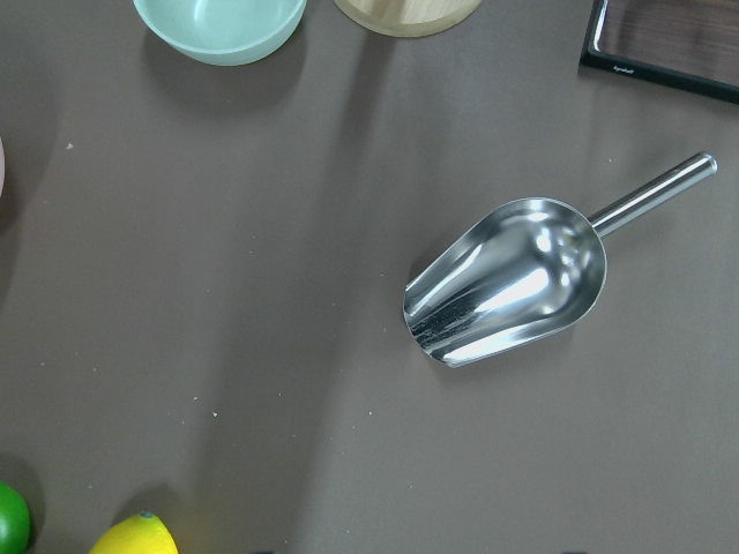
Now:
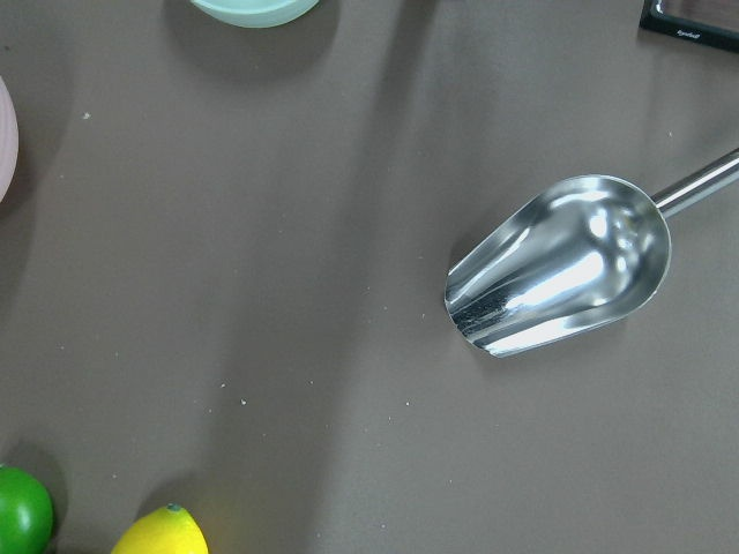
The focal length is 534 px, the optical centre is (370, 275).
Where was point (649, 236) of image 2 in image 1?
[588, 252]
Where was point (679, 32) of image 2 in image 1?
[615, 68]
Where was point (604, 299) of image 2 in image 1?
[550, 311]
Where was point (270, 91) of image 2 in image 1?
[242, 123]
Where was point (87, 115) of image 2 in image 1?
[70, 146]
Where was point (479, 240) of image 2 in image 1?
[435, 257]
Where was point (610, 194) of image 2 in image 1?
[552, 215]
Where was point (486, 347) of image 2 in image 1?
[442, 358]
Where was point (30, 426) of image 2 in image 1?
[10, 439]
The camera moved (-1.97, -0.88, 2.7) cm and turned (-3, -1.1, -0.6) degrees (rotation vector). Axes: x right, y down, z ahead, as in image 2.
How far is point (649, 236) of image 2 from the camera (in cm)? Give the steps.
Same point in image 1: (588, 252)
Lens distortion: small
With the camera's turn undone = (588, 252) rotated by (3, 1.1, 0.6) degrees = (601, 226)
Disparity in x = 601 - 649 = -48 px
Pixels from centre = 601 - 370 = 231 px
Depth = (focal length × move right - pixels from centre × move ahead) / disparity = (534 × (-1.97) - 231 × 2.7) / (-48) = (-1051.98 - 623.7) / (-48) = -1675.68 / (-48) = 34.9 cm
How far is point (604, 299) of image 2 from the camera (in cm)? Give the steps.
Same point in image 1: (550, 311)
Lens distortion: small
With the camera's turn undone = (550, 311) rotated by (3, 1.1, 0.6) degrees = (561, 285)
Disparity in x = 561 - 604 = -43 px
Pixels from centre = 561 - 370 = 191 px
Depth = (focal length × move right - pixels from centre × move ahead) / disparity = (534 × (-1.97) - 191 × 2.7) / (-43) = (-1051.98 - 515.7) / (-43) = -1567.68 / (-43) = 36.5 cm
